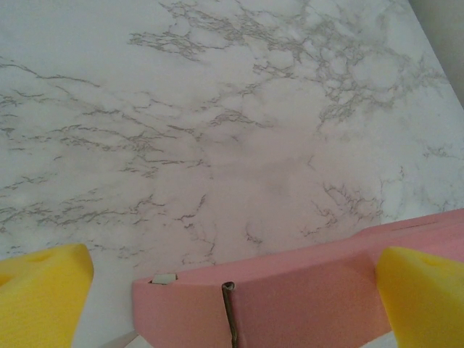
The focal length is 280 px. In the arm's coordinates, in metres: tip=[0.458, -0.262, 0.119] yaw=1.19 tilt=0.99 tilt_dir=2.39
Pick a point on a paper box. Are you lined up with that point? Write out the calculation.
Paper box: at (304, 290)
Going straight down, the gripper lands at: (156, 270)
Error right in the image ≈ 0.013 m
Error up in the image ≈ -0.009 m
Image right, in the arm's axes = (cos(yaw), sin(yaw)) = (cos(1.19), sin(1.19)) = (0.372, 0.928)
Image up, in the arm's axes = (-sin(yaw), cos(yaw)) = (-0.928, 0.372)
Move = error right × image right + error up × image up = 0.013 × (0.372, 0.928) + (-0.009) × (-0.928, 0.372) = (0.013, 0.009) m
Target = tip + move = (0.458, -0.262) + (0.013, 0.009) = (0.471, -0.253) m
Distance to move = √(0.013² + 0.009²) = 0.016 m
Lined up (within 0.02 m)? 0.016 < 0.02, so yes
